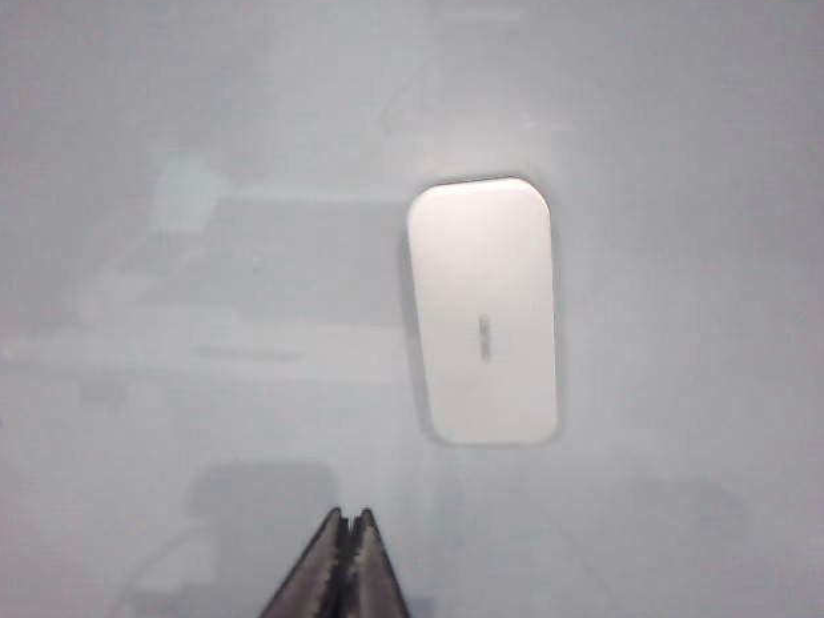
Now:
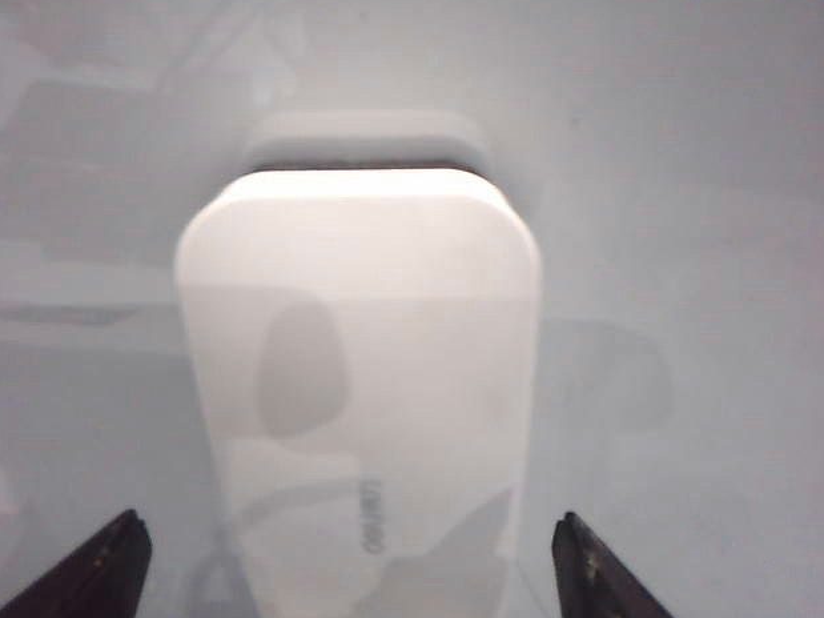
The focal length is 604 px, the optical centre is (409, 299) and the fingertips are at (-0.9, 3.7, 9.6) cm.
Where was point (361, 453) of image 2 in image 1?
[479, 302]
